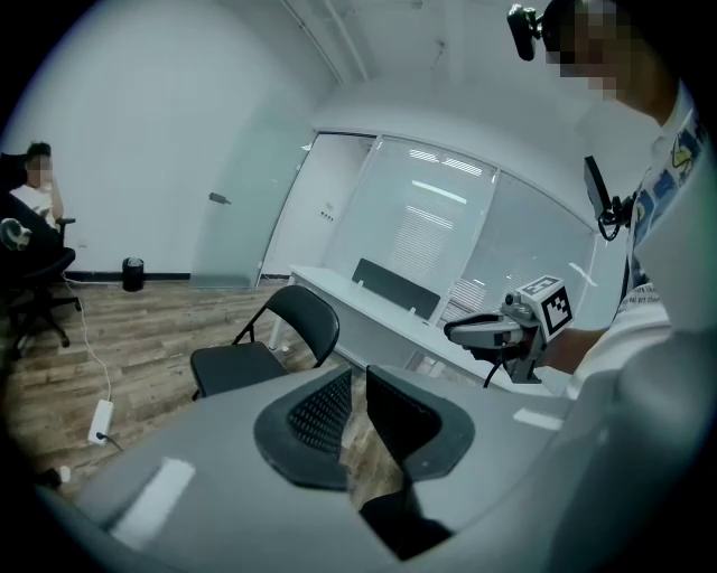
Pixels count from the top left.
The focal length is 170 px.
In this image, is pixel x=388, y=273 over 0.7 metres away from the camera? Yes or no?
Answer:
yes
Which object, pixel x=382, y=318 or pixel x=296, y=280, has more distance to the camera?
Answer:
pixel x=296, y=280
Tell me whether pixel x=309, y=203 is closer to the camera than pixel x=351, y=221. Yes or no?
Answer:
no
depth of pixel x=244, y=200
Answer:
1.57 metres
Estimate, in the real 3D scene, the distance from pixel x=382, y=318 to pixel x=309, y=203.
Answer:
2.61 metres
Pixel x=364, y=358 is how far from the camera?
Answer:
1.65 metres
Work out how far pixel x=388, y=273 is from pixel x=351, y=221.
Answer:
0.66 metres
